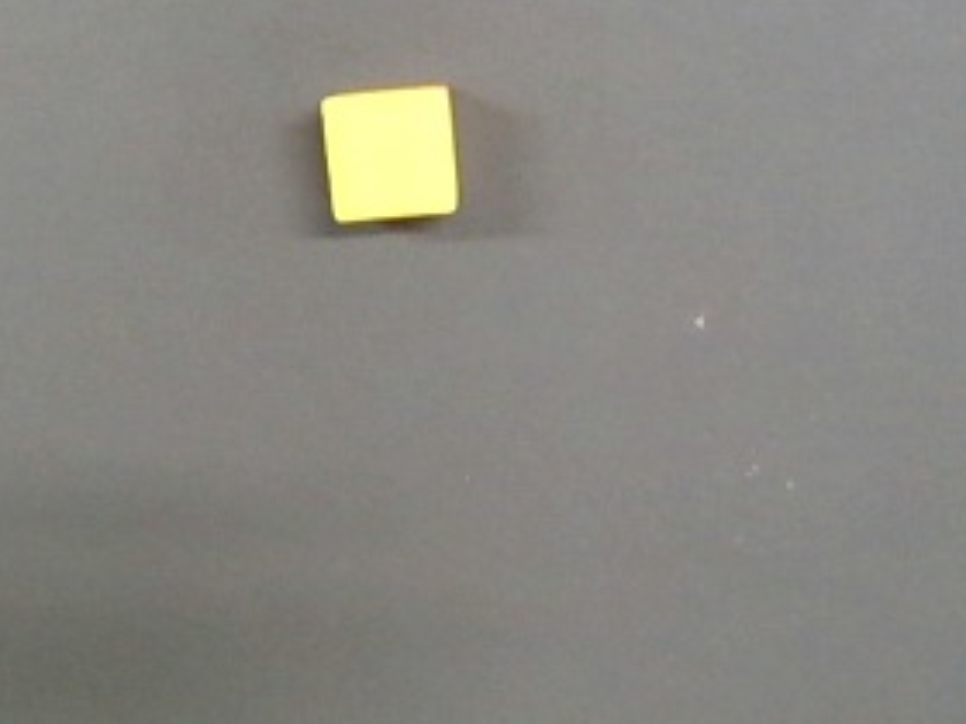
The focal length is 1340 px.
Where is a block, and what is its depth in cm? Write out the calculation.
Pixel: (391, 156)
Edge pixels: (385, 91), (397, 222)
Size in the image = √((397 - 385)² + (222 - 91)²) = 132 px
True size ≈ 5.2 cm
Depth = focal length × true size / size in the image = 1340 × 5.2 / 132 = 52.8 cm
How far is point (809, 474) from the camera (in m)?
0.597
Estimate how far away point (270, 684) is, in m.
0.628
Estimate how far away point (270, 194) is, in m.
0.586
